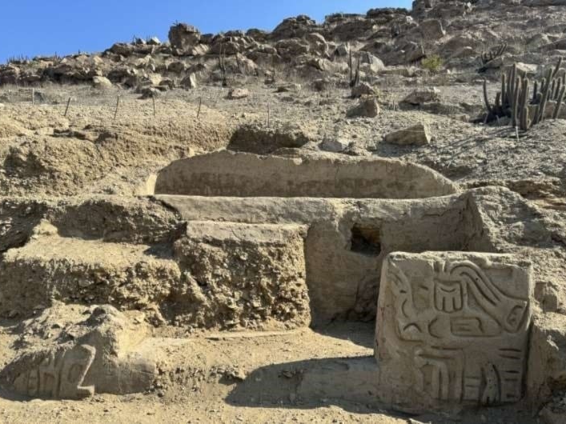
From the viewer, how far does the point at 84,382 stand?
4053 millimetres

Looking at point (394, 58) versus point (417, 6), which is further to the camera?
point (417, 6)

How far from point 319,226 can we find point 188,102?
9714 mm

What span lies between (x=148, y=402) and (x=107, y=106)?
10.8m

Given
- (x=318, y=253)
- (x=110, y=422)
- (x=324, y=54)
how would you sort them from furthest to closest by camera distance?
(x=324, y=54), (x=318, y=253), (x=110, y=422)

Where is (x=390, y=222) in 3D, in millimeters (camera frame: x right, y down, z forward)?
(1056, 106, 5510)

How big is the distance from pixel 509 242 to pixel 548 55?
55.4ft

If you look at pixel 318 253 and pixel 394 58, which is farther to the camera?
pixel 394 58

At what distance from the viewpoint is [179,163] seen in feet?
24.8

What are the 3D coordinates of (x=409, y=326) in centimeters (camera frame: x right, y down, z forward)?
(90, 81, 397)

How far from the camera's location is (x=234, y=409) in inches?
152

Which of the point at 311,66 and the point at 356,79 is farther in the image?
the point at 311,66

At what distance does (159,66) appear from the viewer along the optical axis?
863 inches

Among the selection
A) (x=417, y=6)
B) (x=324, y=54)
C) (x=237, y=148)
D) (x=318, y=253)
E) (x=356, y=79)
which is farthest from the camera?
(x=417, y=6)

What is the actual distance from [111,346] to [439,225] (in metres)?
3.27

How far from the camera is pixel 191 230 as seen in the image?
17.0 feet

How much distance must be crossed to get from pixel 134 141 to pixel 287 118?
441 centimetres

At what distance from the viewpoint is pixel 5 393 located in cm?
408

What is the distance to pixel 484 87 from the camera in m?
12.7

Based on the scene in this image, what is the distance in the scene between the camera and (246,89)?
54.2ft

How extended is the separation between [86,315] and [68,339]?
392 millimetres

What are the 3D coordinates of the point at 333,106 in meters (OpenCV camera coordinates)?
(1.19, -2.50, 13.23)

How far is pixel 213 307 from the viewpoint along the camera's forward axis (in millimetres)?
4932
